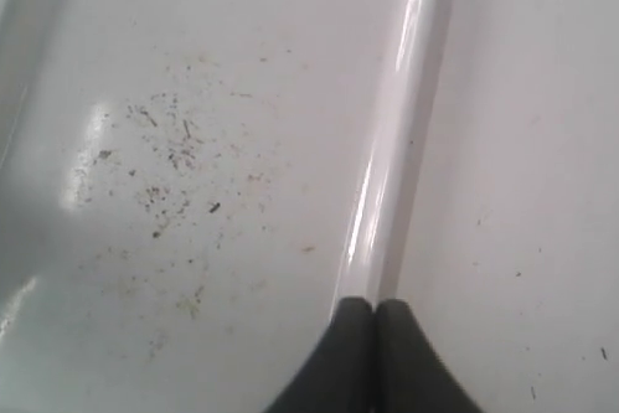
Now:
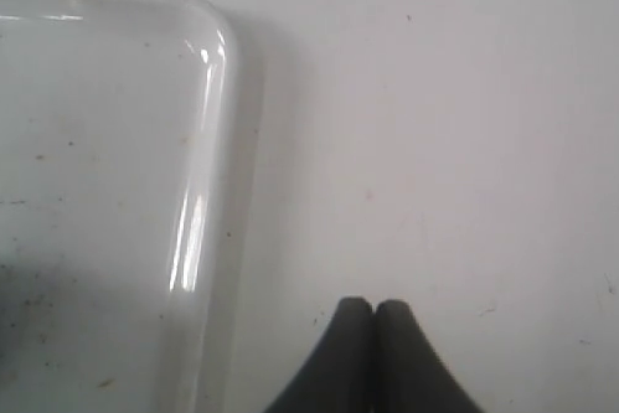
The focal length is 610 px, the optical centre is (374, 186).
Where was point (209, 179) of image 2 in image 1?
[401, 93]
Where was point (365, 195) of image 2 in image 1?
[532, 121]
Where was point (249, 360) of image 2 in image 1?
[424, 246]
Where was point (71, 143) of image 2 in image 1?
[289, 50]
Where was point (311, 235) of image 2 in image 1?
[483, 150]
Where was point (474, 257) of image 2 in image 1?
out of view
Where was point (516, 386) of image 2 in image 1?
out of view
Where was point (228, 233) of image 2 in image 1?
[413, 141]
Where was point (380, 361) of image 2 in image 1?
on the gripper
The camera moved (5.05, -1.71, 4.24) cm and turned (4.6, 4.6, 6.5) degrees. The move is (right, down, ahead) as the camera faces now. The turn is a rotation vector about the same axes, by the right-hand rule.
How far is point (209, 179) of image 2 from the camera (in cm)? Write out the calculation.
Match in image 1: (401, 93)
Lens distortion: small
Corrected for the turn = (401, 93) rotated by (-4.6, -4.6, -6.5) degrees = (344, 143)
Disparity in x = 344 - 209 = 135 px
Pixels from centre = 344 - 374 = -30 px
Depth = (focal length * move right - pixels from centre * move ahead) / disparity = (610 * 5.05 - (-30) * 4.24) / 135 = (3080.5 - (-127.2)) / 135 = 3207.7 / 135 = 23.8 cm
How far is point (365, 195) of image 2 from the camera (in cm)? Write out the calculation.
Match in image 1: (532, 121)
Lens distortion: small
Corrected for the turn = (532, 121) rotated by (-4.6, -4.6, -6.5) degrees = (475, 157)
Disparity in x = 475 - 365 = 110 px
Pixels from centre = 475 - 374 = 101 px
Depth = (focal length * move right - pixels from centre * move ahead) / disparity = (610 * 5.05 - 101 * 4.24) / 110 = (3080.5 - 428.24) / 110 = 2652.26 / 110 = 24.1 cm
